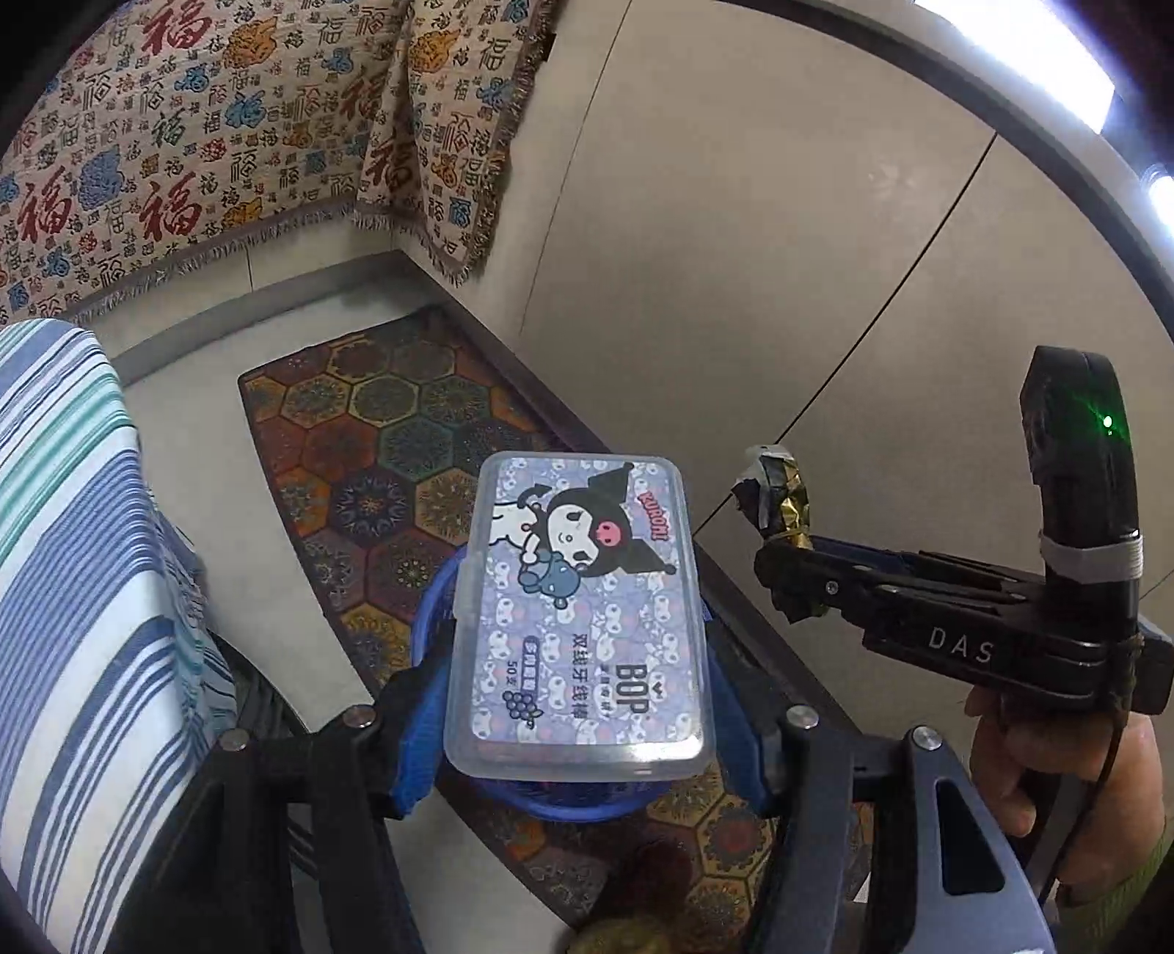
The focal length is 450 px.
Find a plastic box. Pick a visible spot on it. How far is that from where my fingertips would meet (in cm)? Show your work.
Where the fingertips would meet: pixel (579, 617), depth ~ 13.1 cm
Plastic box: pixel (580, 677), depth ~ 8.7 cm
Forward = object depth - fingertip depth = 8.7 - 13.1 = -4.4 cm
Right of the fingertips ~ 0.0 cm
Down from the fingertips ~ 0.2 cm
Distance = sqrt(forward**2 + right**2 + down**2) = sqrt((-4.4)**2 + 0.0**2 + 0.2**2) = 4.4 cm
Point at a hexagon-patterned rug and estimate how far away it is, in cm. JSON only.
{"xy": [376, 428], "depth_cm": 70.1}
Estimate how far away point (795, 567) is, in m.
0.146
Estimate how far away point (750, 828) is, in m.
0.498
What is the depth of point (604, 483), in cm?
11.5
